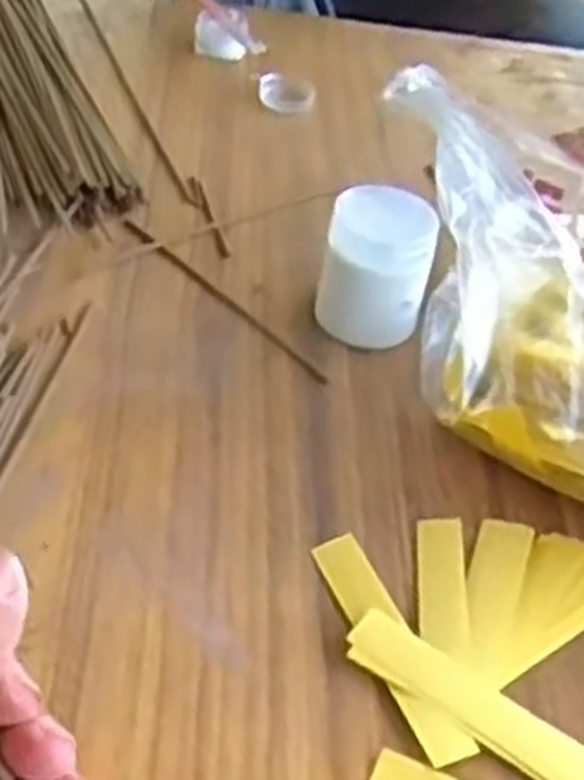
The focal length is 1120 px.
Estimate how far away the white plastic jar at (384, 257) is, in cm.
58.6
